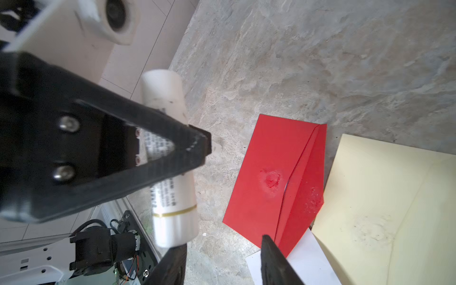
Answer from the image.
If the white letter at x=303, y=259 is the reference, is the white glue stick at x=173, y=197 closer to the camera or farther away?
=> closer
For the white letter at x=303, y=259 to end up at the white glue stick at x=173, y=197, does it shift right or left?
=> left
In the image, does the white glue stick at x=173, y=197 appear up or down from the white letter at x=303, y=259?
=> up
